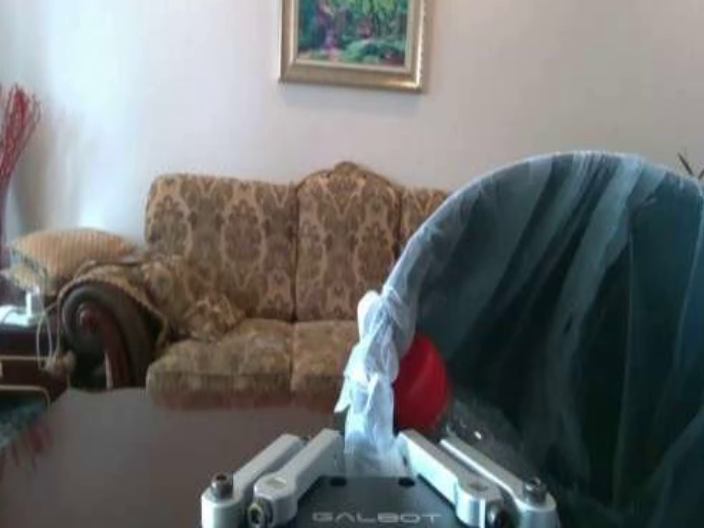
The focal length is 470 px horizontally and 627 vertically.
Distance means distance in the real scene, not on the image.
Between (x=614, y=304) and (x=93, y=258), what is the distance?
7.419ft

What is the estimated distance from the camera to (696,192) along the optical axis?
25.1 cm

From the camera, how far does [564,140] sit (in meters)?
2.645

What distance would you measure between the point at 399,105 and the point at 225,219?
109.5 cm

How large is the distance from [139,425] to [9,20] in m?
2.176

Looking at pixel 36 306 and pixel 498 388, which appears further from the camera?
pixel 36 306

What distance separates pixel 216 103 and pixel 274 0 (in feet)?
1.715

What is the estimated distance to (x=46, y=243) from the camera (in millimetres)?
2086

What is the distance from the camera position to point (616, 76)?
108.78 inches

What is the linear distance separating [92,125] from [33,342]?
3.581 ft

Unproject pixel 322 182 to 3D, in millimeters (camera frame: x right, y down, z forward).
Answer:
(-154, -318, 2419)

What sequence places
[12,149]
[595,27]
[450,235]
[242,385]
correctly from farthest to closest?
[595,27] → [12,149] → [242,385] → [450,235]

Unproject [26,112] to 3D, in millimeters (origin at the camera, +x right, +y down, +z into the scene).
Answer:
(-1732, -605, 2407)

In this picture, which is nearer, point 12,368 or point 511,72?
point 12,368

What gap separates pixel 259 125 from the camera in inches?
101.26

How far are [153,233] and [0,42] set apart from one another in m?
1.177

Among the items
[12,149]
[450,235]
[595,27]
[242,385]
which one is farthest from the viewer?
[595,27]

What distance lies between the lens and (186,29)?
2484mm

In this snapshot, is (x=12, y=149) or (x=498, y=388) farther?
(x=12, y=149)

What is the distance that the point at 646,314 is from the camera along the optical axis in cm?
27.1

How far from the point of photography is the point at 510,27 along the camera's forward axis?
8.774ft

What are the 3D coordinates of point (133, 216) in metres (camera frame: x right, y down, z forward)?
(-1.213, -0.196, 2.539)

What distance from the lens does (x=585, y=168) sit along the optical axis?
0.264 metres
